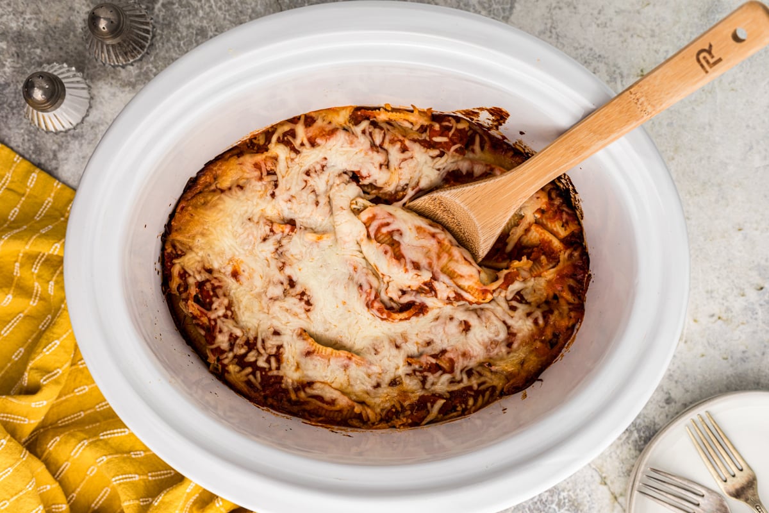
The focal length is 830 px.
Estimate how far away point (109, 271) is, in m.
0.446
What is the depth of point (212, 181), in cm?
50.0
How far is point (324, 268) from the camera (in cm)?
49.7
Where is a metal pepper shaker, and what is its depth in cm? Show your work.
Pixel: (55, 97)
Opposite edges: (47, 131), (65, 64)
Apparent size = sqrt((65 - 47)^2 + (131 - 64)^2) = 69 px
Real size: about 4.4 cm
Distance = focal length * real size / apparent size = 830 * 4.4 / 69 = 52.9 cm
